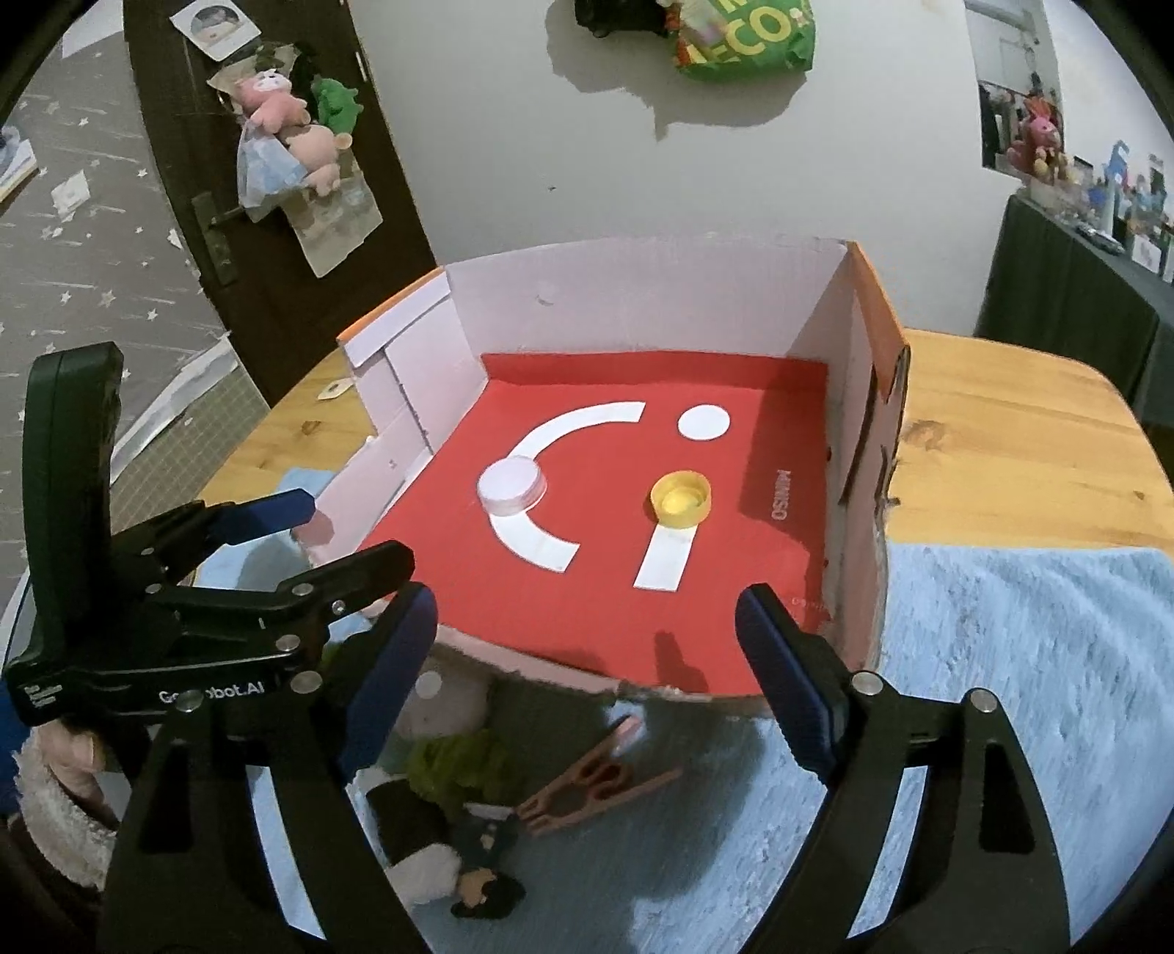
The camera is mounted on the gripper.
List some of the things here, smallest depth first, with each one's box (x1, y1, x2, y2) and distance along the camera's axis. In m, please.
- green plush toy: [406, 729, 522, 822]; 0.132 m
- pink plastic clip: [517, 716, 682, 834]; 0.136 m
- yellow bottle cap: [650, 470, 711, 529]; 0.229 m
- pink bottle cap: [477, 456, 547, 517]; 0.256 m
- blue cloth: [237, 123, 309, 209]; 0.720 m
- pink plush toy: [282, 124, 352, 197]; 0.805 m

